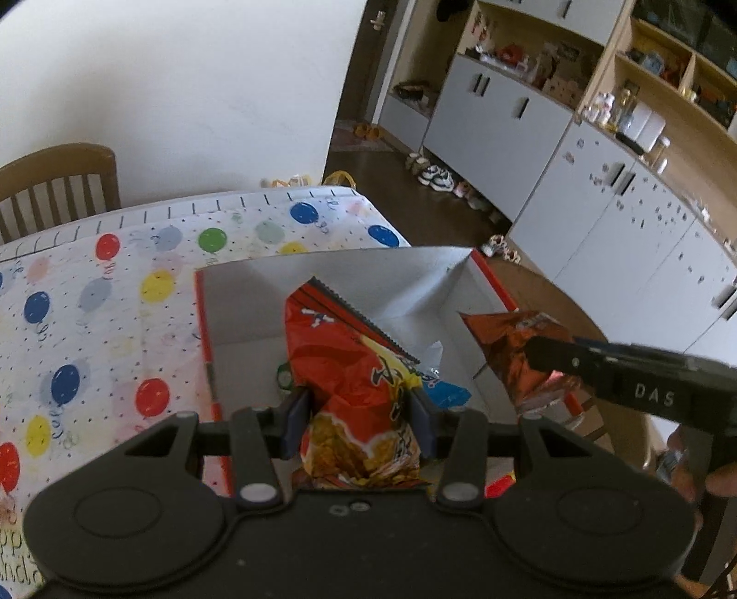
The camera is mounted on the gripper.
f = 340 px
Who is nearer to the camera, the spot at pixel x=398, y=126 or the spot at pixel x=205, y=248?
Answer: The spot at pixel x=205, y=248 is closer to the camera.
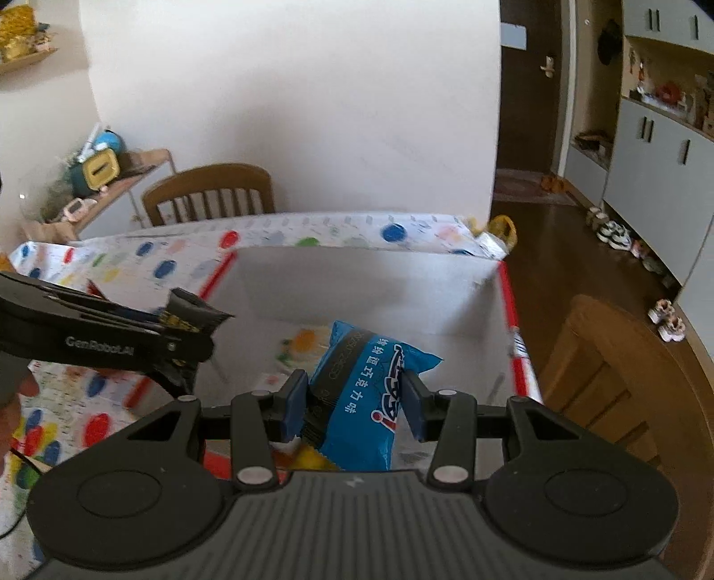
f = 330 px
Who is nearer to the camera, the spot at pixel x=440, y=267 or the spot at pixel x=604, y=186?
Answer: The spot at pixel x=440, y=267 is closer to the camera.
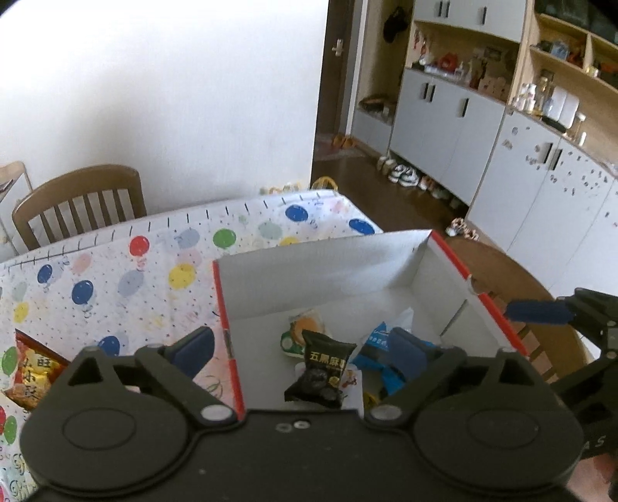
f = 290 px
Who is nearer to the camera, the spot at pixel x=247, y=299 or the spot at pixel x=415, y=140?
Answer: The spot at pixel x=247, y=299 is closer to the camera.
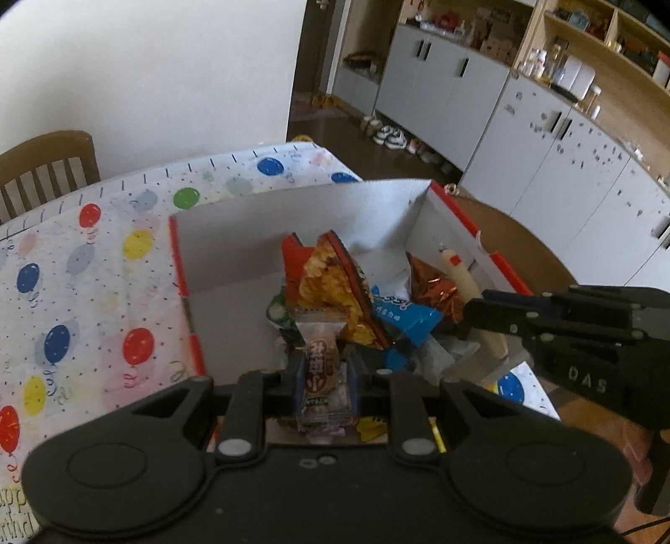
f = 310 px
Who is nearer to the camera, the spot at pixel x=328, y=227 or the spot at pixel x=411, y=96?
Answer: The spot at pixel x=328, y=227 is closer to the camera.
